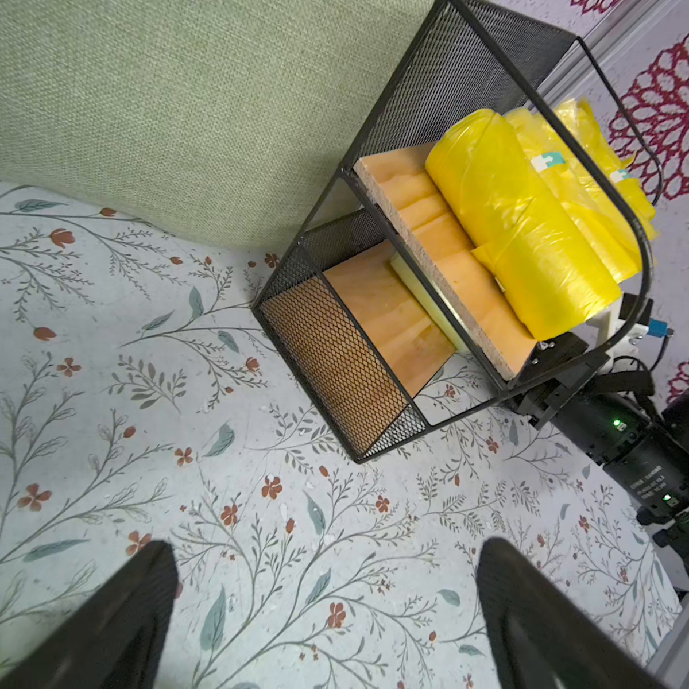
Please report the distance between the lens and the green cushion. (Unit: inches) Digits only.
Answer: 8.5
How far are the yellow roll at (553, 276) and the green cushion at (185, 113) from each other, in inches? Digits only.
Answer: 8.8
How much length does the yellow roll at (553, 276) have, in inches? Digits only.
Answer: 5.1
